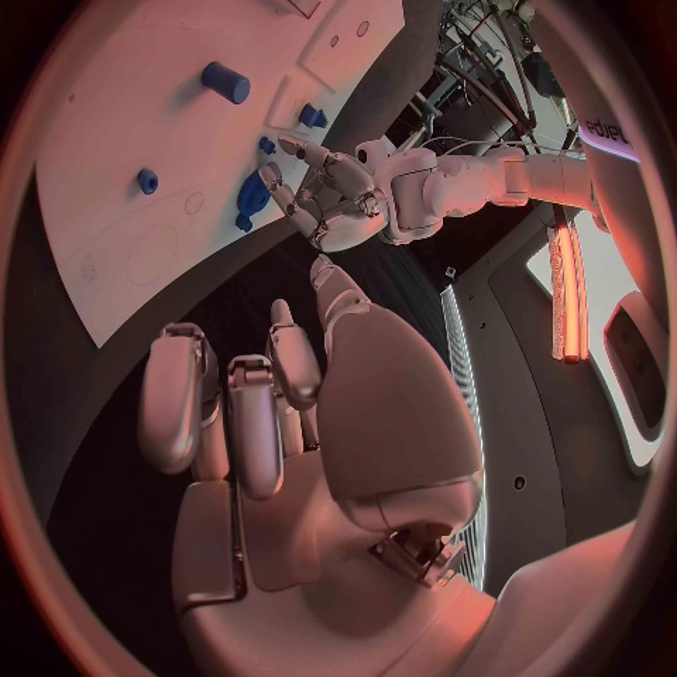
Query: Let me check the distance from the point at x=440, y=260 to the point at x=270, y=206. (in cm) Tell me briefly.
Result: Estimated: 297.5 cm.
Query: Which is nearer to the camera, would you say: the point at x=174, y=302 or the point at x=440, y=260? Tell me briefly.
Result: The point at x=174, y=302, I think.
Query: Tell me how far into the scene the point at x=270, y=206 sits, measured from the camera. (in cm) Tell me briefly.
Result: Depth: 31.5 cm.
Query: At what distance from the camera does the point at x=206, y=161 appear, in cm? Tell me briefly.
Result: About 13.2 cm from the camera.
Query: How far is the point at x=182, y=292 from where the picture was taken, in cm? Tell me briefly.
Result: About 23.5 cm from the camera.
